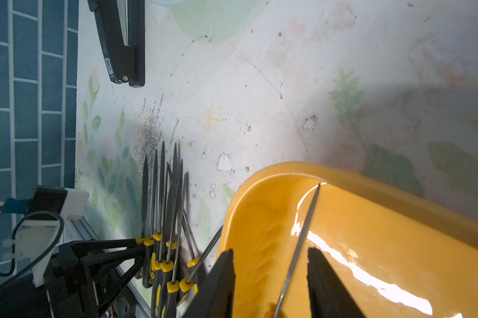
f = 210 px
Centering the tool tip on the black stapler at (117, 19) calls for a sideways translation of 19.2 centimeters to the left.
In the gripper's camera frame, the direction toward the black stapler at (117, 19) is up.
Along the gripper's pointing direction, the black stapler at (117, 19) lies ahead of the fingertips by 24.0 centimeters.
